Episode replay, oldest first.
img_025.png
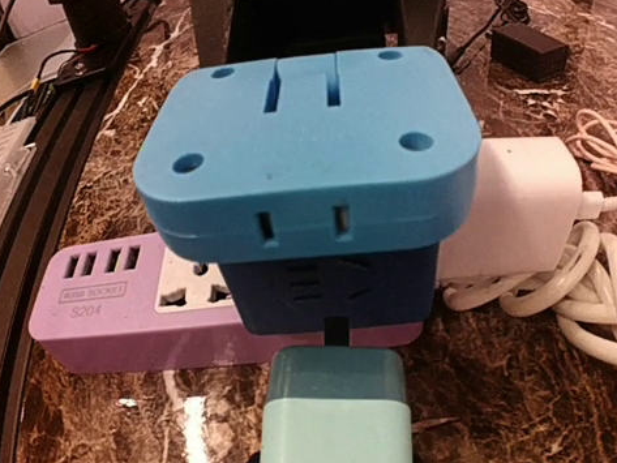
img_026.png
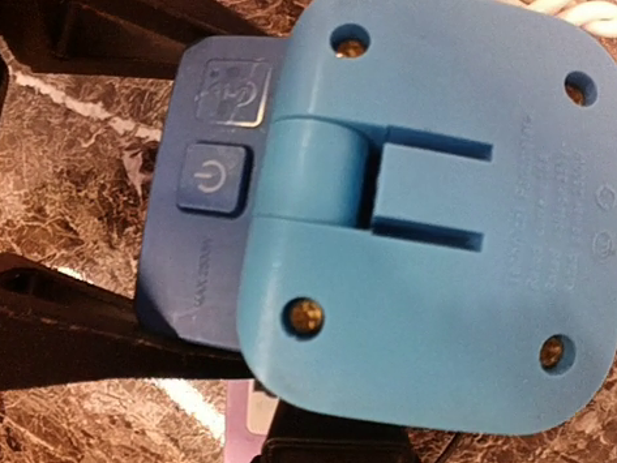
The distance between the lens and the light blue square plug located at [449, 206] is 56 mm.
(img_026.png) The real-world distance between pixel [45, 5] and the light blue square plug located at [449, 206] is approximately 93 mm.
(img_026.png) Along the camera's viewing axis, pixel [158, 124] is 174 mm out.
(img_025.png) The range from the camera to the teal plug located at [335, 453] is 66 mm.
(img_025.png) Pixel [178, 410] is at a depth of 159 mm.
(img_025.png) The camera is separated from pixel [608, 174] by 210 mm.
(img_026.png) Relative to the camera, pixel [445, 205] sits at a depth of 56 mm.
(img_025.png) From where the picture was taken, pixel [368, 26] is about 173 mm away.
